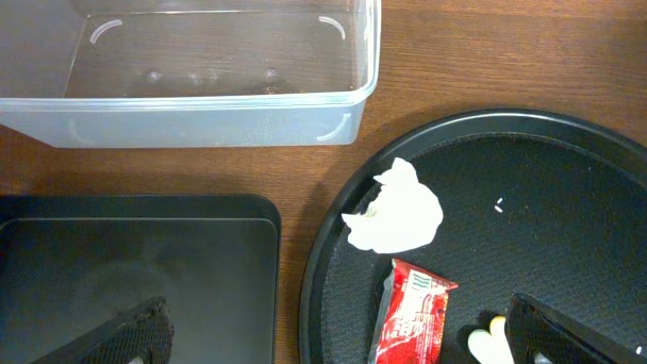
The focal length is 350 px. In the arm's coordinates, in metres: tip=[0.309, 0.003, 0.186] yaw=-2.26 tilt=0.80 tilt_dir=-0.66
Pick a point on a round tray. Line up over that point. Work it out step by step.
Round tray: at (596, 214)
Where the gripper would land: (344, 315)
Offset right in the picture ≈ 0.220 m
Offset up in the picture ≈ 0.085 m
Picture right, in the arm's axes = (cos(yaw), sin(yaw)) = (cos(-2.26), sin(-2.26)) = (-0.636, -0.772)
Picture up, in the arm's axes = (-sin(yaw), cos(yaw)) = (0.772, -0.636)
Move = offset right * picture right + offset up * picture up = 0.220 * (-0.636, -0.772) + 0.085 * (0.772, -0.636) = (-0.074, -0.224) m
Goal = tip + move = (0.309, 0.003) + (-0.074, -0.224) = (0.235, -0.221) m
Distance to move = sqrt((-0.074)^2 + (-0.224)^2) = 0.236 m
Lined up to begin with (within 0.02 m)? 0.236 >= 0.02, so no
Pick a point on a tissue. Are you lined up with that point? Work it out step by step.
Tissue: at (399, 208)
Where the gripper would land: (344, 315)
Offset right in the picture ≈ 0.040 m
Offset up in the picture ≈ 0.076 m
Picture right, in the arm's axes = (cos(yaw), sin(yaw)) = (cos(-2.26), sin(-2.26)) = (-0.636, -0.772)
Picture up, in the arm's axes = (-sin(yaw), cos(yaw)) = (0.772, -0.636)
Move = offset right * picture right + offset up * picture up = 0.040 * (-0.636, -0.772) + 0.076 * (0.772, -0.636) = (0.033, -0.079) m
Goal = tip + move = (0.309, 0.003) + (0.033, -0.079) = (0.342, -0.076) m
Distance to move = sqrt(0.033^2 + (-0.079)^2) = 0.086 m
Lined up (within 0.02 m)? 0.086 >= 0.02, so no
